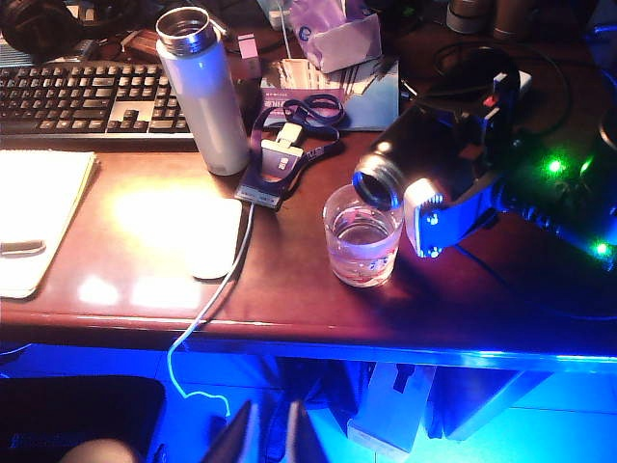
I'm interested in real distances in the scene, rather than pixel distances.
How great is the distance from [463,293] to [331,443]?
91.1 centimetres

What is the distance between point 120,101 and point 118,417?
1.577 feet

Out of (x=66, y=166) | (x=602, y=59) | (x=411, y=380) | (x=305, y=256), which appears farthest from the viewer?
(x=411, y=380)

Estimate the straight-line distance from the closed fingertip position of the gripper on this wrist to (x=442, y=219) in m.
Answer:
0.273

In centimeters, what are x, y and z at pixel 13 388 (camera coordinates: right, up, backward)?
(-50.2, -25.7, -72.4)

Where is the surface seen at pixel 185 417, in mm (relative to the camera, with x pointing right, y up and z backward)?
(-372, -524, -1249)

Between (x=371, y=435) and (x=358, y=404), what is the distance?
0.231 ft

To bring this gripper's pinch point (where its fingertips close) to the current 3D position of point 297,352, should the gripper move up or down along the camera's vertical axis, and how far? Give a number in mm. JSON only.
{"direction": "down", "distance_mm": 95}

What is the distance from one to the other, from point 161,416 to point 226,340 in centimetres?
30.8

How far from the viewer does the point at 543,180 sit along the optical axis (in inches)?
13.20

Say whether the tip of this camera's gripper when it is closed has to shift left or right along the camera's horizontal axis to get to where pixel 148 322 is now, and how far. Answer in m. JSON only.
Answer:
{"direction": "left", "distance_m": 0.174}

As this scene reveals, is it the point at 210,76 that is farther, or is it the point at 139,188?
the point at 139,188

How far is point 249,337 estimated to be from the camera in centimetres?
46.9

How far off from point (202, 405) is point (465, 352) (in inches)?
40.12

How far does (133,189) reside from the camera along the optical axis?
1.909 ft

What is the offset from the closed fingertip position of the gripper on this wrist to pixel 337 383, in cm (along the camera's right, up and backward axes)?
(5.9, -31.7, -93.7)

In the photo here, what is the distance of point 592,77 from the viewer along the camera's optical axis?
0.646 meters

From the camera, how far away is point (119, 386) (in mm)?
716

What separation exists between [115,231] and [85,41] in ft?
1.178

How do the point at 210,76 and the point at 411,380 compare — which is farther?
the point at 411,380

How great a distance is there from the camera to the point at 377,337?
45.4cm

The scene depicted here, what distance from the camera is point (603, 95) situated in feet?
2.047

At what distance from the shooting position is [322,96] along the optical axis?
2.061 feet

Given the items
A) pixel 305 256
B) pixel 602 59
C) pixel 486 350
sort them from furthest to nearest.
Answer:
pixel 602 59, pixel 305 256, pixel 486 350

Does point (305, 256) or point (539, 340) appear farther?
point (305, 256)

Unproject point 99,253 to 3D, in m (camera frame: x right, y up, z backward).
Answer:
(-0.261, -0.025, -0.529)

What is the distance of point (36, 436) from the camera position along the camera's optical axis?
2.225 feet
